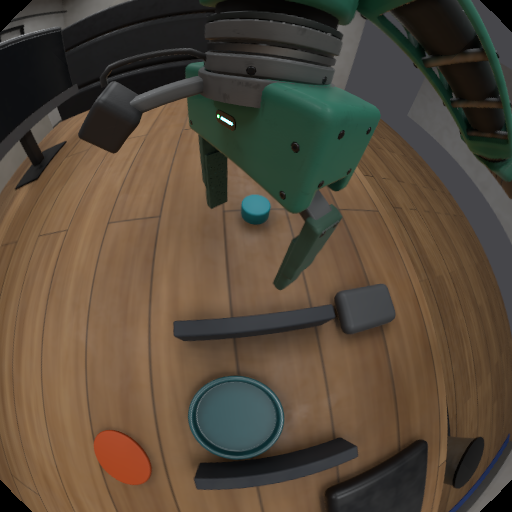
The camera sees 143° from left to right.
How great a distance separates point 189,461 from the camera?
16.3cm

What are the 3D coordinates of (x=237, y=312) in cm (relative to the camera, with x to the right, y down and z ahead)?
(-2.6, 8.0, 28.1)

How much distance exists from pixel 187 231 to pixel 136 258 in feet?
0.331

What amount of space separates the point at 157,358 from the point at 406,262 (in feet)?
1.612

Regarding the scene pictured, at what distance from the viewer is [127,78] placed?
1044 mm

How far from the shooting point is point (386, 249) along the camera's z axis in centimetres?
36.7

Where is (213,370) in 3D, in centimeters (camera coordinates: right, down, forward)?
(-5.6, 15.1, 23.7)

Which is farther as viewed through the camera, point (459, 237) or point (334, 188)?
point (459, 237)

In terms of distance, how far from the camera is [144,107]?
0.209ft

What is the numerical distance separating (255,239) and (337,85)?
6345 mm

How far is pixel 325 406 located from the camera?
0.221 metres

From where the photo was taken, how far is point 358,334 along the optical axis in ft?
0.910

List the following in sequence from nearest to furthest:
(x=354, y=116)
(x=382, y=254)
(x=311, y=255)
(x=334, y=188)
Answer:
1. (x=354, y=116)
2. (x=334, y=188)
3. (x=311, y=255)
4. (x=382, y=254)

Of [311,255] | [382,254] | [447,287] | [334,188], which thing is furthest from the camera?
[447,287]

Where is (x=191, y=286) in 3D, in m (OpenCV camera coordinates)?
(-0.096, 0.045, 0.293)

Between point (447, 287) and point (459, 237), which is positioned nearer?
point (447, 287)

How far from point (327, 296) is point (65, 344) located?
446 millimetres

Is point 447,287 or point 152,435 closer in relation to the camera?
point 152,435

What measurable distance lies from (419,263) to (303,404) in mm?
1708

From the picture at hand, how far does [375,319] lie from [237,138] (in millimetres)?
300

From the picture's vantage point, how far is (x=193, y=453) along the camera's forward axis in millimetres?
171

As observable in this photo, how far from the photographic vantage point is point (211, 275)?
1.000 feet

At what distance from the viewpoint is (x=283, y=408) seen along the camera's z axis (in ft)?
0.715
